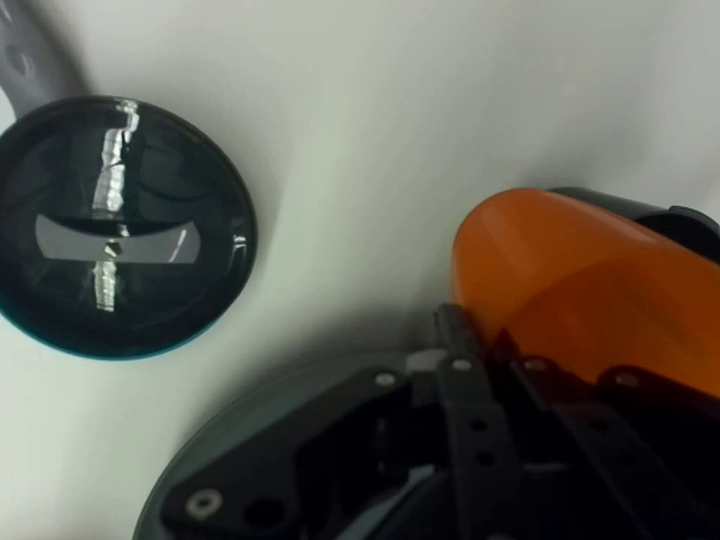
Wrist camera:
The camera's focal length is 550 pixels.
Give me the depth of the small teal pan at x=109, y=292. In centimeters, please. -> 24.9 cm
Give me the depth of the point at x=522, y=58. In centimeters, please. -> 29.0 cm
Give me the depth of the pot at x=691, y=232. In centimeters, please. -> 25.3 cm
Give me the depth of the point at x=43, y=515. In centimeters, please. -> 30.1 cm
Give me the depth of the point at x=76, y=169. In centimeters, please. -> 22.9 cm
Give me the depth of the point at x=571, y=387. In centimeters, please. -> 11.9 cm
